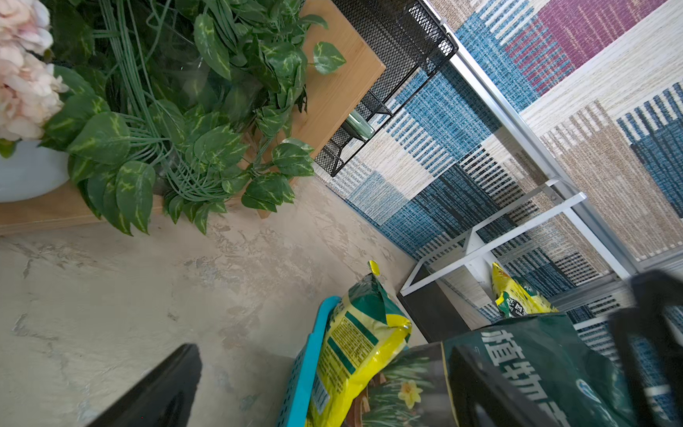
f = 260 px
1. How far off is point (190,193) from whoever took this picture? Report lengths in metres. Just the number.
0.241
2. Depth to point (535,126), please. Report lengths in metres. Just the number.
0.581
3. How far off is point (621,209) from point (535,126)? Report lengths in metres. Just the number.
0.324
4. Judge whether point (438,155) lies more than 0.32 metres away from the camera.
yep
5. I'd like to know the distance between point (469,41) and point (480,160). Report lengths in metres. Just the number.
0.244
